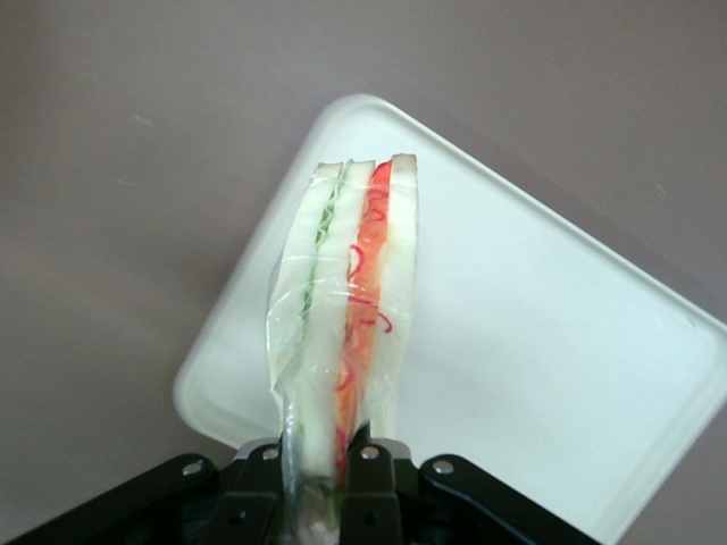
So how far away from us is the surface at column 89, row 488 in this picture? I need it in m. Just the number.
0.331
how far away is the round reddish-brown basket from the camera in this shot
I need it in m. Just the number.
Not in frame
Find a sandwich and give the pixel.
column 347, row 307
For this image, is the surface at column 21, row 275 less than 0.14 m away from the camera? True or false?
False
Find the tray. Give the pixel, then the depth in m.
column 533, row 341, 0.334 m
